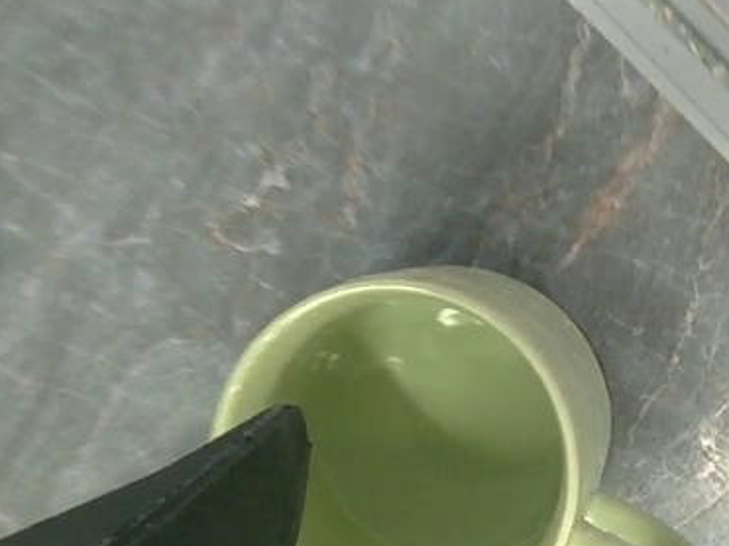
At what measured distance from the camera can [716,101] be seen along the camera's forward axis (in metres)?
0.300

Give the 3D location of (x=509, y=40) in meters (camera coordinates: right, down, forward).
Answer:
(0.055, -0.087, 0.317)

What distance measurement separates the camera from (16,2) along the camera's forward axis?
37.5 centimetres

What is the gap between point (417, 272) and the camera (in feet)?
0.758

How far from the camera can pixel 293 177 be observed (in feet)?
1.108

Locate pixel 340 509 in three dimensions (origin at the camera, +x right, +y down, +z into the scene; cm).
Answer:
(-0.6, 7.2, 26.1)

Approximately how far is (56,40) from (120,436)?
0.518 feet

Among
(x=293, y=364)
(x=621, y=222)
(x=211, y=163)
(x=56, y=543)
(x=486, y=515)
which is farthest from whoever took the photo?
(x=211, y=163)

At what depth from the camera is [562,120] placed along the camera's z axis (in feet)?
1.016

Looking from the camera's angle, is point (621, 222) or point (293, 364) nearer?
point (293, 364)

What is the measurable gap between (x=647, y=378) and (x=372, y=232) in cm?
11.6

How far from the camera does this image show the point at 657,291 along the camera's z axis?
0.296m

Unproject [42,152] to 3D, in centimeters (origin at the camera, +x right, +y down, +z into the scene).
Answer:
(-12.2, -4.6, 36.8)

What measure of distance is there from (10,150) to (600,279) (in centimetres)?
23.8

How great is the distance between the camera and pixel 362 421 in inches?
11.08

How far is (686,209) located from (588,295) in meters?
0.048

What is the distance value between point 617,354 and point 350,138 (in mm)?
129

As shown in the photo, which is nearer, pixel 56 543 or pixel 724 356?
pixel 56 543

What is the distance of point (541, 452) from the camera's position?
277mm

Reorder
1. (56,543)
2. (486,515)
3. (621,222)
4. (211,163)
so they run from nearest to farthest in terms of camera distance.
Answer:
(56,543), (486,515), (621,222), (211,163)

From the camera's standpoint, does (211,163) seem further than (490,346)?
Yes

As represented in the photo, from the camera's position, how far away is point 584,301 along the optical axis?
303mm

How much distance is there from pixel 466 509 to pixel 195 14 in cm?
21.6
